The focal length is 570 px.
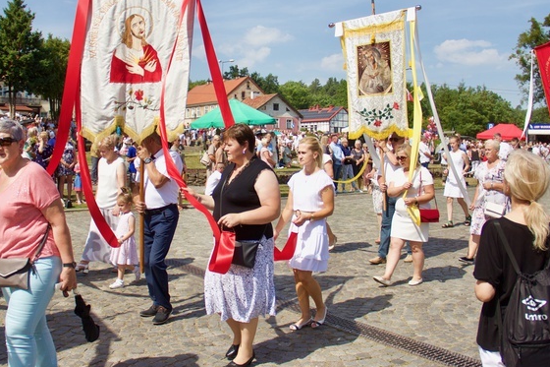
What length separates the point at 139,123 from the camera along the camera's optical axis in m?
5.73

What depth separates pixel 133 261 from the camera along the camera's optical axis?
699 cm

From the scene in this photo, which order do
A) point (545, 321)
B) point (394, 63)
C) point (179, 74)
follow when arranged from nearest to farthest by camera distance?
1. point (545, 321)
2. point (179, 74)
3. point (394, 63)

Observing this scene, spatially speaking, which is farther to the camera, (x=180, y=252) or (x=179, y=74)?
(x=180, y=252)

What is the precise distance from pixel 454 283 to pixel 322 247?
2.60m

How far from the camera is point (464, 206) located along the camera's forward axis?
39.1 ft

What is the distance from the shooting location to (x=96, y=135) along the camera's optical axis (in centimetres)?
576

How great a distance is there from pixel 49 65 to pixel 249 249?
5977cm

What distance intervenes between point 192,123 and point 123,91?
1631 centimetres

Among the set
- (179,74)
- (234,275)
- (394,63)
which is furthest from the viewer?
(394,63)

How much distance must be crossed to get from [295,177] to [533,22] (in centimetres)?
4264

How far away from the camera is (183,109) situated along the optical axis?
550 centimetres

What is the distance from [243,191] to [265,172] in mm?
226

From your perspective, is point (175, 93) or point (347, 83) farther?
point (347, 83)

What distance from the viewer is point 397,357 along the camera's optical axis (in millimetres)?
4847

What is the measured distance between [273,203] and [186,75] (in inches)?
76.4

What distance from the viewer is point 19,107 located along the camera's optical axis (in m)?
69.5

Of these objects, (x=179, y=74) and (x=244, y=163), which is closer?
(x=244, y=163)

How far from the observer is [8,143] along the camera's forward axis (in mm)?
3563

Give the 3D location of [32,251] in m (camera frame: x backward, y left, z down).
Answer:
(-3.54, 1.54, 0.43)

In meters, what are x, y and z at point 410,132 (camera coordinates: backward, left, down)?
(-8.21, -1.93, -0.74)

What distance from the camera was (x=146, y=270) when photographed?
220 inches

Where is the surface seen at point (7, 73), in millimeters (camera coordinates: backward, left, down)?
(-55932, 27218, -11176)
